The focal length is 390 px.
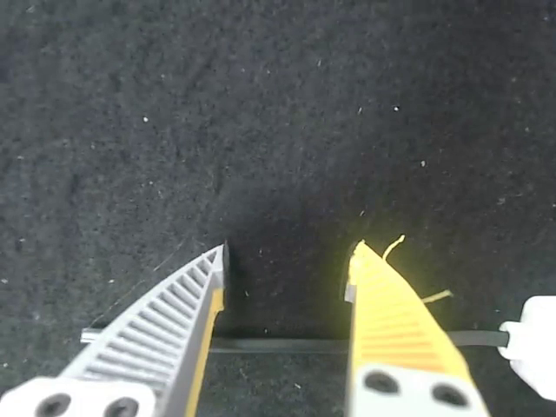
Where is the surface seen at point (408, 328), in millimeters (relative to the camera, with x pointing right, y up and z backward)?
(31, -28, -88)

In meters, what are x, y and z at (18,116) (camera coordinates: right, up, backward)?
(-0.069, 0.024, -0.110)

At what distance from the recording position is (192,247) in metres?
0.119

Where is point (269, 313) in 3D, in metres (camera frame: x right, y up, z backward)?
(0.001, -0.034, -0.124)

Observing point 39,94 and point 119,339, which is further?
point 39,94

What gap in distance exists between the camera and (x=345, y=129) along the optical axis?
0.117m

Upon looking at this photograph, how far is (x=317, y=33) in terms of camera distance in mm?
112

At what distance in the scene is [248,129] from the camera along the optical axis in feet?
0.375

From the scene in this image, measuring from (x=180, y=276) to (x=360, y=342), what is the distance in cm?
4.8

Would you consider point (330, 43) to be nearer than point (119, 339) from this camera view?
No

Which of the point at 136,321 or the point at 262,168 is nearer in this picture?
the point at 136,321

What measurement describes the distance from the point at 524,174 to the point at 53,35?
144 millimetres

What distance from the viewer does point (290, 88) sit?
11.4 centimetres

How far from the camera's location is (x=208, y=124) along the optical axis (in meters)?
0.113

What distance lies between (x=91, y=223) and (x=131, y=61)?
0.156 feet

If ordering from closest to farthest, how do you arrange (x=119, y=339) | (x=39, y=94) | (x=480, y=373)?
(x=119, y=339) → (x=39, y=94) → (x=480, y=373)

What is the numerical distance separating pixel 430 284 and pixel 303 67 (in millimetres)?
78

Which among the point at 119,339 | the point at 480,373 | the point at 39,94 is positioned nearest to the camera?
the point at 119,339

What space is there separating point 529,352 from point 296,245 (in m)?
0.077

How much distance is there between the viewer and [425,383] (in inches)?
2.81

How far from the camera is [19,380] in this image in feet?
0.400

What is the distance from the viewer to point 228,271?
119 millimetres

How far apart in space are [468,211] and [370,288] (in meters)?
0.047
